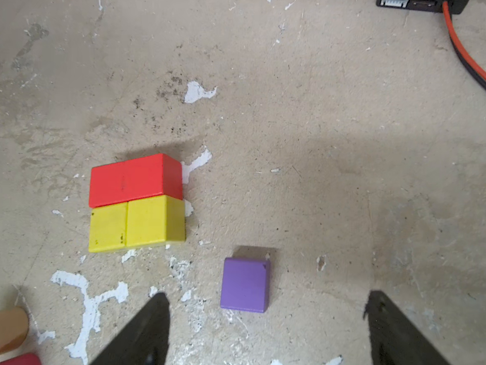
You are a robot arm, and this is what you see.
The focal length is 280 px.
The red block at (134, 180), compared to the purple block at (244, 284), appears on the left side in the image.
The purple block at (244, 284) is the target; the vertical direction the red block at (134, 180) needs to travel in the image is down.
